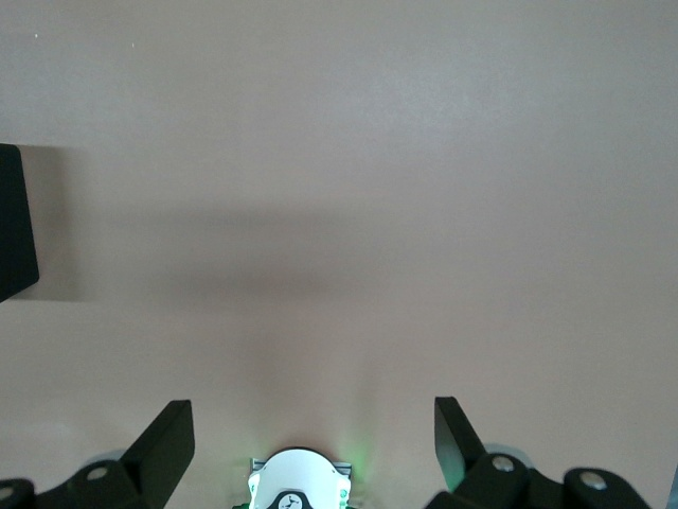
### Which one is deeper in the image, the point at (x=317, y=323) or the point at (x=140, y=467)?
The point at (x=317, y=323).

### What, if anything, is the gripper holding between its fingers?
The gripper does not appear to be holding anything.

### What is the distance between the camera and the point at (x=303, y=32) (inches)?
Roughly 22.4 inches.

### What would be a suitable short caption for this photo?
Robot gripper facing a plain, pale surface

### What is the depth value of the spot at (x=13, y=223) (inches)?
Roughly 23.9 inches.

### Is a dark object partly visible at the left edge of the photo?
Yes, it is.

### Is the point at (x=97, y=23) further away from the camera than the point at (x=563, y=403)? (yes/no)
No.

